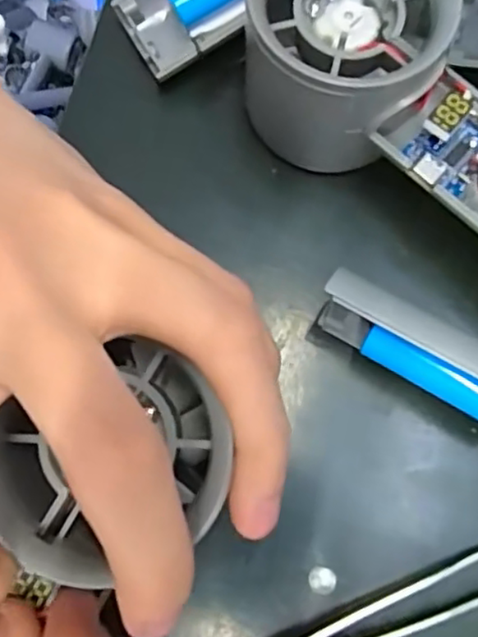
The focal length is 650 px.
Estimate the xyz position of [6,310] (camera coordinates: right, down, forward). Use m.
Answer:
(-0.043, -0.002, 0.121)

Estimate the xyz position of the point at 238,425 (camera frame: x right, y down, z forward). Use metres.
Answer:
(0.000, 0.022, 0.136)

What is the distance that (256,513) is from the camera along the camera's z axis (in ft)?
0.470

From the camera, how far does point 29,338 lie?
0.119 m

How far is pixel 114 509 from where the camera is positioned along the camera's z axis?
11.4cm

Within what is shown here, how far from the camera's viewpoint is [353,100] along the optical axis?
0.170 metres

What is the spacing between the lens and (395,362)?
0.602ft

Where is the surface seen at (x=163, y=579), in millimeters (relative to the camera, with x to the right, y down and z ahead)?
(-14, 47, 122)

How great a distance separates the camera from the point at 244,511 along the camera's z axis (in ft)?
0.469

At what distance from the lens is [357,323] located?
0.654 ft

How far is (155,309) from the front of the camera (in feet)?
0.429

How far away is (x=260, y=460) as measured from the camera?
13.8cm
